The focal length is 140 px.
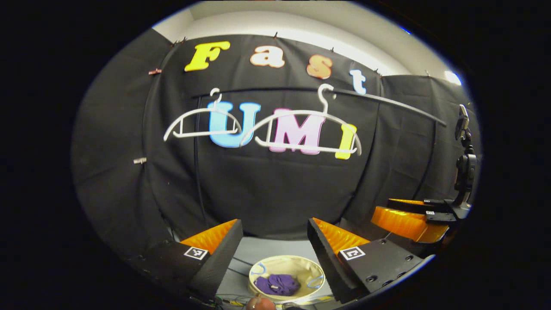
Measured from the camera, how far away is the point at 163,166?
698 millimetres

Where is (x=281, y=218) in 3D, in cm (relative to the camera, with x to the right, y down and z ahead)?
(5.3, 49.5, 89.7)

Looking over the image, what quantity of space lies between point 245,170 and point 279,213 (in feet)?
1.365

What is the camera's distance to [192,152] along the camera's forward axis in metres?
0.736

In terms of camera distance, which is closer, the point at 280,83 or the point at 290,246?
the point at 280,83

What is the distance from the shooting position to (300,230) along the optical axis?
93.0 centimetres

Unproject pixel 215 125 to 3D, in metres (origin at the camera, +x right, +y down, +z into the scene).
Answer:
(-0.337, -0.210, 0.723)

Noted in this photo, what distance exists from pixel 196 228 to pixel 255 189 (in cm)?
69.1

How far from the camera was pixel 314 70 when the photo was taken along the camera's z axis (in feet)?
2.293

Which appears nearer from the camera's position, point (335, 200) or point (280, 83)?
point (280, 83)

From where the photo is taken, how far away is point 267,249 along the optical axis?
88.1 cm

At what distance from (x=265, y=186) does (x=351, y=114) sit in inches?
29.61

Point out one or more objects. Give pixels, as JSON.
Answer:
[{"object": "crumpled purple garment", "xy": [277, 283]}, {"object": "round cream laundry hamper", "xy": [301, 267]}, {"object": "dark rail", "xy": [388, 100]}]

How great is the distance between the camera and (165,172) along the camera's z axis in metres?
0.715

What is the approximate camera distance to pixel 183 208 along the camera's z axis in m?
0.808

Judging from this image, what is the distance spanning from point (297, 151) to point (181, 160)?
2.444ft

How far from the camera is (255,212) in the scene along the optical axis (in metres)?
0.886
